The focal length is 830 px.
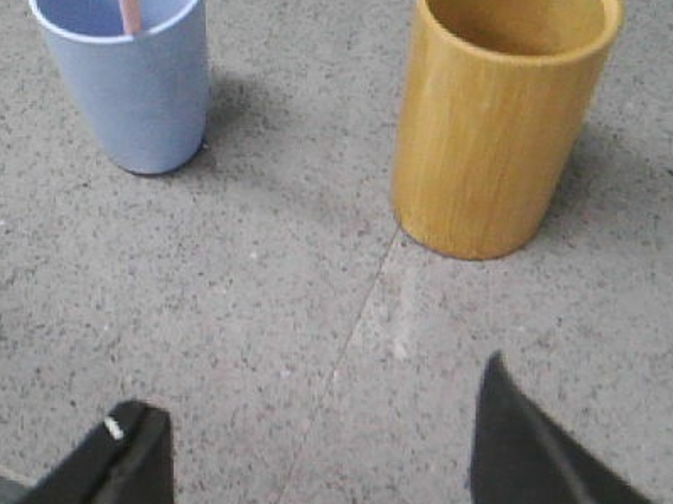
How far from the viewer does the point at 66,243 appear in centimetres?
41.9

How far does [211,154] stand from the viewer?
1.495 feet

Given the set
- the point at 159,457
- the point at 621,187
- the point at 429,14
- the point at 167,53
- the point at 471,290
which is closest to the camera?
the point at 159,457

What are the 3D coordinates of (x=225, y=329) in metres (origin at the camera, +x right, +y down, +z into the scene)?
(-0.053, 0.037, 0.392)

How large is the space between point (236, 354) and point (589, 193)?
20.6 cm

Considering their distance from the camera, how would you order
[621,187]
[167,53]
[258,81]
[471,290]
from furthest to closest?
1. [258,81]
2. [621,187]
3. [471,290]
4. [167,53]

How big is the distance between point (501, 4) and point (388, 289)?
0.142m

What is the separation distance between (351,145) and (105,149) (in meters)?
0.134

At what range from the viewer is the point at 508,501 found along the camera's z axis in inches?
3.93

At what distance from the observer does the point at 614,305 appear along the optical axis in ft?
1.330

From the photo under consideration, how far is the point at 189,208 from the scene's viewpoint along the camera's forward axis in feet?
1.423

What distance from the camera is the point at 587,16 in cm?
35.3

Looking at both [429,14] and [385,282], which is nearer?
[429,14]

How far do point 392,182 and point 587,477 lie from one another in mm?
342

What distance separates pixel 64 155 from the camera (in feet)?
1.486

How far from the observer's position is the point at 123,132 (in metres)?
0.408

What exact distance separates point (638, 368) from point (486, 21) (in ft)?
0.566

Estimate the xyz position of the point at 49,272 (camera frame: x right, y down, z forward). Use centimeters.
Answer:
(-14.2, 1.0, 40.9)

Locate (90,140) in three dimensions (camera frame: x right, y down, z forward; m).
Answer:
(-0.138, -0.063, 0.460)

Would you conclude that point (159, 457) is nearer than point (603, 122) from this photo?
Yes

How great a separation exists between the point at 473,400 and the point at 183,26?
8.31 inches

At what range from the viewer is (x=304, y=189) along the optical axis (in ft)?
1.453
